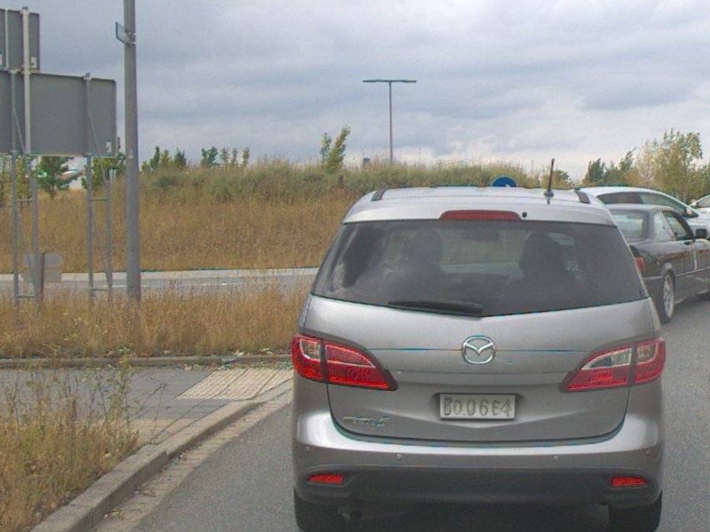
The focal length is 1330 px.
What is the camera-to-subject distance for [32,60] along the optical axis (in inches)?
604

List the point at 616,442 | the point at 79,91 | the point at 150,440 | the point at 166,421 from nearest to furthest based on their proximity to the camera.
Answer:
1. the point at 616,442
2. the point at 150,440
3. the point at 166,421
4. the point at 79,91

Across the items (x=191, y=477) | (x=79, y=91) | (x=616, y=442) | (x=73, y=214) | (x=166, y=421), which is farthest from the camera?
(x=73, y=214)

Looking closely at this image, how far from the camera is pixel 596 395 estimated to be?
557 centimetres

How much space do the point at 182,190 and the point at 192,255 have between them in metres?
8.21

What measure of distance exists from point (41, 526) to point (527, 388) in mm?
2267

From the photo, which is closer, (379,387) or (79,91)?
(379,387)

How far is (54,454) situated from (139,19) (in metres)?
8.46

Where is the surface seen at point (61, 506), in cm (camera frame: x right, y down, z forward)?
(-135, 105, 638)

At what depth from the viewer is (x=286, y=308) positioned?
14.7 meters

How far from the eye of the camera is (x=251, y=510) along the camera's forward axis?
6837 millimetres

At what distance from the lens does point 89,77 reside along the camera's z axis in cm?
1585

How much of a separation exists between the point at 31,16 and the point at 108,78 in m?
1.23

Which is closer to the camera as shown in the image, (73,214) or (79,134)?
(79,134)

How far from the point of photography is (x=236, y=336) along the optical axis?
13382 mm

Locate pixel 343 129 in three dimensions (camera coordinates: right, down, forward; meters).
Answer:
(-0.30, -3.39, 34.91)

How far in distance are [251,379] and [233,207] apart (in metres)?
18.3

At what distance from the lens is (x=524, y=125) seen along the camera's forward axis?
85.9 ft

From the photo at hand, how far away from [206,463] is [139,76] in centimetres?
713

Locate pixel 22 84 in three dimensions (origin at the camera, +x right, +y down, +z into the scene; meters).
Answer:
(-3.68, -1.94, 15.27)

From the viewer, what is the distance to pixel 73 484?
6.89 meters

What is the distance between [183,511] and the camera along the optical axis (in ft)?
22.8

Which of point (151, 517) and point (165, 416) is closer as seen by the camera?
point (151, 517)
